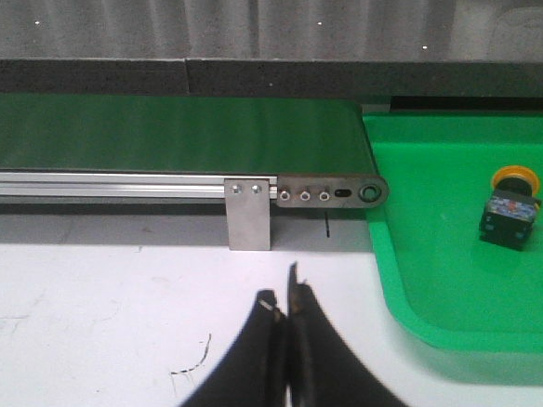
From the lens, the button at [512, 205] is about 362 millimeters away.
From the lens, the white table at [94, 293] is about 335 millimeters away.
The scene depth at pixel [102, 69] is 492 millimeters.
Of the two, pixel [0, 123] and pixel [504, 342], the one nearest the camera is pixel [504, 342].
Pixel [504, 342] lies at a distance from the white table at [94, 293] of about 269 millimeters.
The depth of pixel [232, 92] exceeds that of pixel [267, 387] by 433 millimeters.
From the viewpoint of this photo, pixel [332, 215] is 410 millimeters away.
